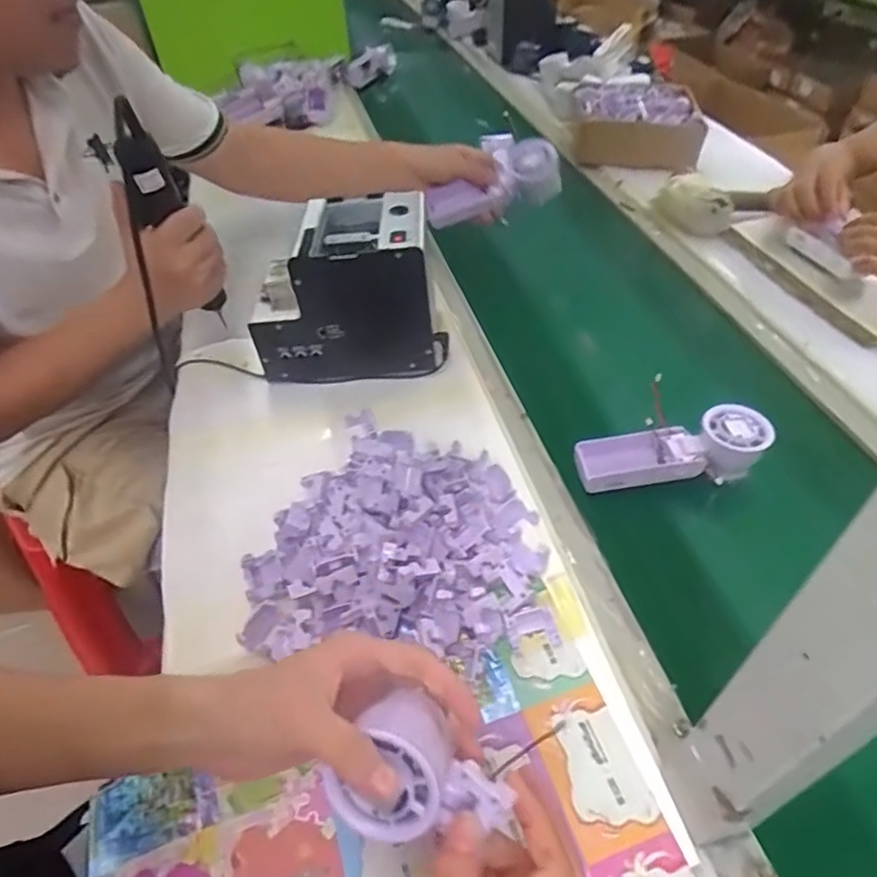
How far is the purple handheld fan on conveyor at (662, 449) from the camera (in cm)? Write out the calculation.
Edges: (580, 482), (775, 430)
Real span ≈ 18.4 cm
Span in the image = √((775 − 580)² + (482 − 430)²) = 202 px
Focal length ≈ 610 px
Distance = focal length × real span / span in the image = 610 × 18.4 / 202 = 55.6 cm
